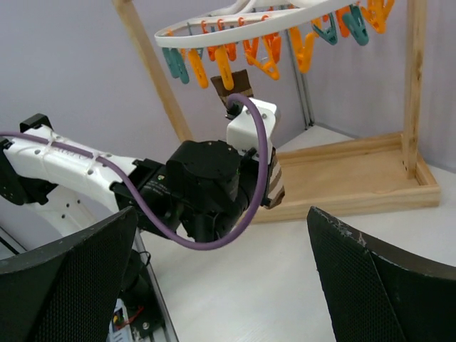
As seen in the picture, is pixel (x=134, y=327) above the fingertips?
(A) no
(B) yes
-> A
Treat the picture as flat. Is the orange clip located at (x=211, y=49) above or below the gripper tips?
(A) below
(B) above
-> B
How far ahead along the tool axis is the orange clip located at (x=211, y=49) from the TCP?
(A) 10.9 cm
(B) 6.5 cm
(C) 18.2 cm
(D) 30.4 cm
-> D
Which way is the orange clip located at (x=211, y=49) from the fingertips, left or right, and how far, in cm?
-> 1.9 cm to the left
